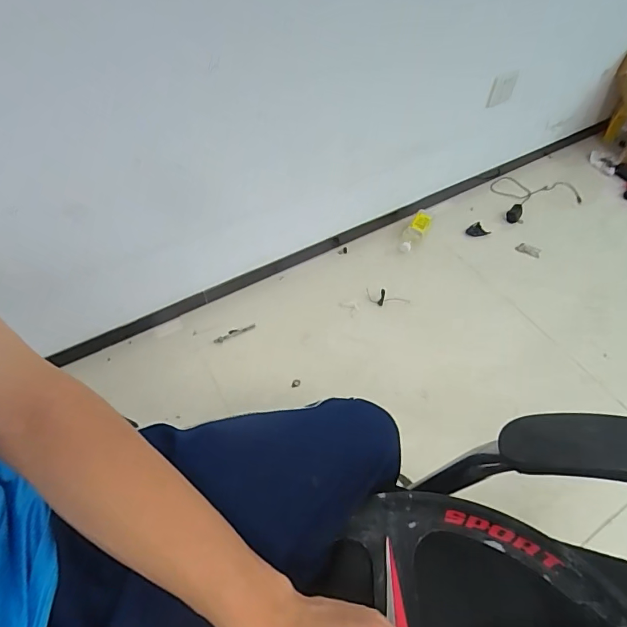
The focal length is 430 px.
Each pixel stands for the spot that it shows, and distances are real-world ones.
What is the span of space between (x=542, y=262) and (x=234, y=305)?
917 mm

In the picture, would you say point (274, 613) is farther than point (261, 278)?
No

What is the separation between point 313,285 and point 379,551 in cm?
86.1

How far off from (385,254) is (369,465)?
0.922m

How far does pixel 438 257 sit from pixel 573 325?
0.396 metres

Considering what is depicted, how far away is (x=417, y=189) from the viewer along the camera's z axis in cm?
133.2

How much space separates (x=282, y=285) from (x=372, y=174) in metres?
0.384

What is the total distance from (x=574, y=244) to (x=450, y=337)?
1.991ft

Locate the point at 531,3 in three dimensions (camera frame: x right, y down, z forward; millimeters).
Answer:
(443, -630, 883)

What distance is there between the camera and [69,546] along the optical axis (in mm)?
362

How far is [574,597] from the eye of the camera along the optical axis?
342mm

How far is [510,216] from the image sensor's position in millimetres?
1389

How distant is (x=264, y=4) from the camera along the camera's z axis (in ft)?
1.096

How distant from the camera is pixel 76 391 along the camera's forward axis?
12.04 inches

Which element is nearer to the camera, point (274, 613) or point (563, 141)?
point (274, 613)

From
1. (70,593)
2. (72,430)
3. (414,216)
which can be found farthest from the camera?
(414,216)

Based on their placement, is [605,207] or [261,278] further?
[605,207]

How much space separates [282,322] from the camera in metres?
1.142

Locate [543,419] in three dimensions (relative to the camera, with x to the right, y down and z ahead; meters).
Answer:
(0.179, 0.082, 0.337)

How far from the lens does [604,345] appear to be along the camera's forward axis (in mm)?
1133

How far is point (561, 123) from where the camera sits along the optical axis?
58.38 inches

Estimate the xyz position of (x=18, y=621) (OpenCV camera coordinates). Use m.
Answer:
(-0.222, 0.231, 0.326)

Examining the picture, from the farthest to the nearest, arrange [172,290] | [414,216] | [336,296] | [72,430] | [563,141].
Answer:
[563,141]
[414,216]
[336,296]
[172,290]
[72,430]
